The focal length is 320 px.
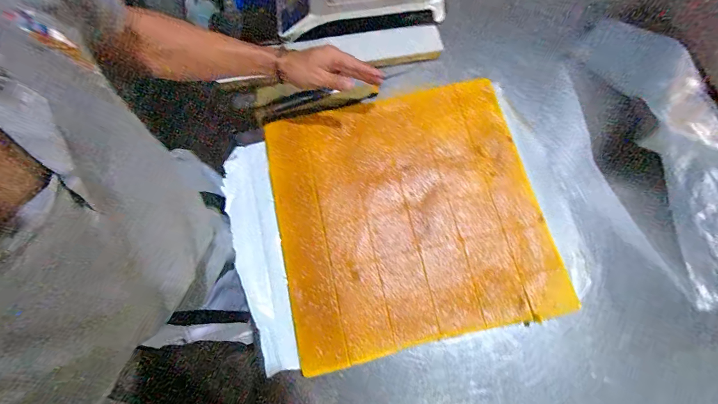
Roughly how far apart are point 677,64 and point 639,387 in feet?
1.627

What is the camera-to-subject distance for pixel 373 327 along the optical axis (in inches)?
19.07

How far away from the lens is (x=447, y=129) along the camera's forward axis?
573 mm

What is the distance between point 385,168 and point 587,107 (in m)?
0.384

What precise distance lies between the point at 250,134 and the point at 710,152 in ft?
2.395

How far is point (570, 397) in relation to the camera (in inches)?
18.83

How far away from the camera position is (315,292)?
49.8 cm

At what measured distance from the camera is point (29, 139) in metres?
0.172

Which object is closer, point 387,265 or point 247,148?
point 387,265

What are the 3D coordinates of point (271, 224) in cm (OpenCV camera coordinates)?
(-15.6, 4.1, 56.5)

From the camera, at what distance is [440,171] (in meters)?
0.554

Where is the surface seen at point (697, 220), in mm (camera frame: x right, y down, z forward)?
(507, 27, 474)

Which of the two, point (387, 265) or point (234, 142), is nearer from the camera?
point (387, 265)

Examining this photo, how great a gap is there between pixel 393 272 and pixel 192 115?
45.7cm

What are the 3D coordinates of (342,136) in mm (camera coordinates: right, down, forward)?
(-29, -119, 575)

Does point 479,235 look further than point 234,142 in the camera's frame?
No

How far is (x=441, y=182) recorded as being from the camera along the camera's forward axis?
1.797 feet

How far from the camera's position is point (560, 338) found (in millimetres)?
498

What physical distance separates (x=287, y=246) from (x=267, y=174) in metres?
0.153

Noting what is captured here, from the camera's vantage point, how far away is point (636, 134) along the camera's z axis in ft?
1.698

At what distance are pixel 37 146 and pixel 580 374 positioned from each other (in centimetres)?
67.2
